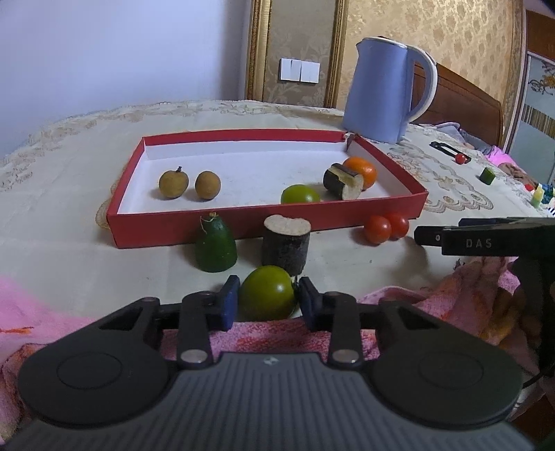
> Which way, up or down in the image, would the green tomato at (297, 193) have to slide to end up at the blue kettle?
up
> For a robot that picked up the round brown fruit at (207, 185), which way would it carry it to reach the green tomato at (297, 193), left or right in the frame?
right
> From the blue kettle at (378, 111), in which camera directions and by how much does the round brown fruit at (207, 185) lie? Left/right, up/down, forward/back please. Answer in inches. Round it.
11 inches to the left / 8 inches down / 9 inches back
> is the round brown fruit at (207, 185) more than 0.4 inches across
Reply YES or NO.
YES
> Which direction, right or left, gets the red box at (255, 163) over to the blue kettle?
right
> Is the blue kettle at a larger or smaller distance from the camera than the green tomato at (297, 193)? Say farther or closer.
farther
